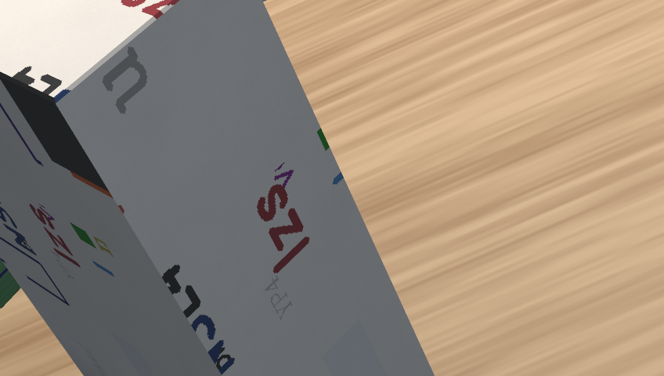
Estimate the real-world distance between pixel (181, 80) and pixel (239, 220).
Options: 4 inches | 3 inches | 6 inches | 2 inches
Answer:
2 inches
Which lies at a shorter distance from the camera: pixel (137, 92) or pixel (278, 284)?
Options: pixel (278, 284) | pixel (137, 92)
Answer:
pixel (137, 92)
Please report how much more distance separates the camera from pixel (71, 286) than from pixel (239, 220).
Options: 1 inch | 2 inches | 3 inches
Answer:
3 inches
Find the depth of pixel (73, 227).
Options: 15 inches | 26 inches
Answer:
15 inches
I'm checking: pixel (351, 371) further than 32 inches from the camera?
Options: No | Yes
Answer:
No
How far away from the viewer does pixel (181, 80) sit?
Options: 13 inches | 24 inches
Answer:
13 inches
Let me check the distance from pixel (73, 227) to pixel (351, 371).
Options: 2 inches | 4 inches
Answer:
4 inches
